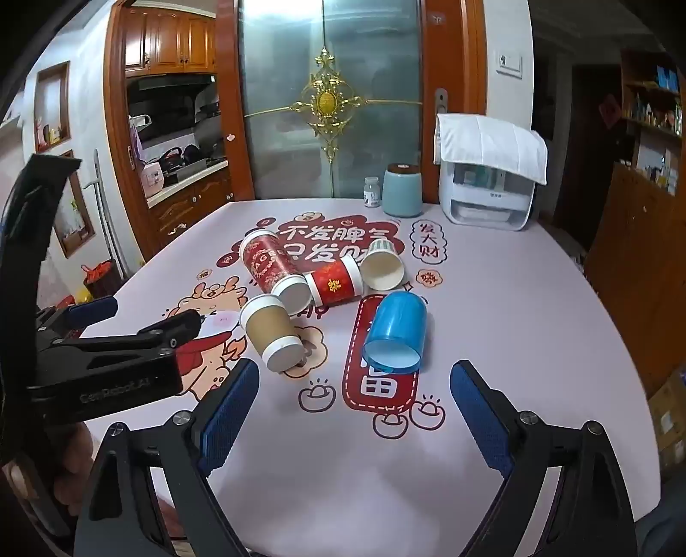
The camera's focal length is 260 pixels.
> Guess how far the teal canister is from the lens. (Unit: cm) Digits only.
65.6
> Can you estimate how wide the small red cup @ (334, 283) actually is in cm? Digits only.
7.7
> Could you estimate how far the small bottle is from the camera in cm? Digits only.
72.9
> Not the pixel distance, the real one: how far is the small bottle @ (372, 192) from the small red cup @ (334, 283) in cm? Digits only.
44.8
